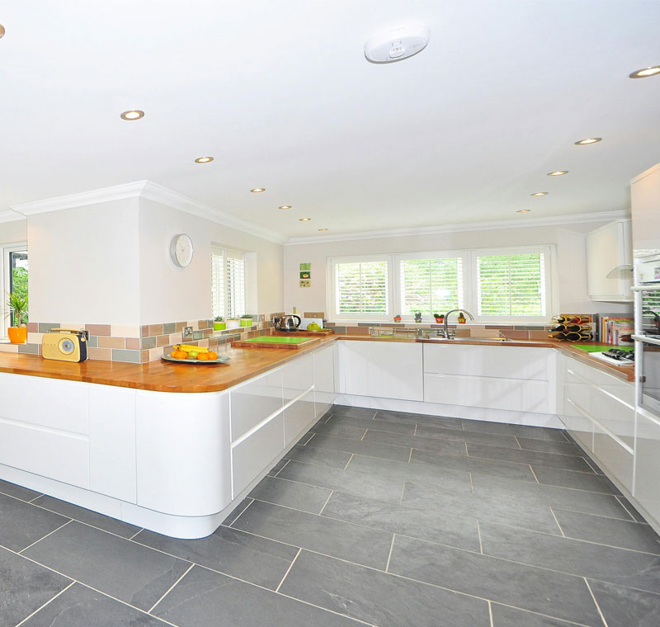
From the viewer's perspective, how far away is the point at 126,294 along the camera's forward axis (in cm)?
268

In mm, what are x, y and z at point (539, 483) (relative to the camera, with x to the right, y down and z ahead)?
(1447, 1173, 2488)

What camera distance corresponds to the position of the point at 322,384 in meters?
3.71

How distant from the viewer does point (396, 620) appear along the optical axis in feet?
4.68

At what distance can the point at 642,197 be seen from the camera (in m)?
2.08

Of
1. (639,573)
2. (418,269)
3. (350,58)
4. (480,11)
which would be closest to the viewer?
(480,11)

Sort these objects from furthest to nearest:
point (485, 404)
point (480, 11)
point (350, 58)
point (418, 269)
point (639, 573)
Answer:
point (418, 269) → point (485, 404) → point (639, 573) → point (350, 58) → point (480, 11)

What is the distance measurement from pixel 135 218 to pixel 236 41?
72.0 inches

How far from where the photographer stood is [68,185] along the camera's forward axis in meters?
2.58

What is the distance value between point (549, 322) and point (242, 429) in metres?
3.54

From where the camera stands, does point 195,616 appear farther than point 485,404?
No

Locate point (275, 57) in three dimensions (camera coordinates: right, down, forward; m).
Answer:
(-0.20, -0.92, 1.29)

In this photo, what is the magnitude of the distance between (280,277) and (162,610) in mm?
3867

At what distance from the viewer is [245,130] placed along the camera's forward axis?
1.86 meters

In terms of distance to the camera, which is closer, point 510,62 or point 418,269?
point 510,62

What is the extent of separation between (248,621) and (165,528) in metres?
0.79

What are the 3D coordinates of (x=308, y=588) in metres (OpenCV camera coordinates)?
(-0.10, 1.21, 1.59)

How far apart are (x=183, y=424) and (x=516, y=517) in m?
1.95

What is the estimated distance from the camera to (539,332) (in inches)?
158

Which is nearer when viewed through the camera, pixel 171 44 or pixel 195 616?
pixel 171 44

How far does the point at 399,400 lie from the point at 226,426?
2497mm

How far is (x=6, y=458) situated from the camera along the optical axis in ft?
7.87

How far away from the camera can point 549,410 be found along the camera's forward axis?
3473 mm
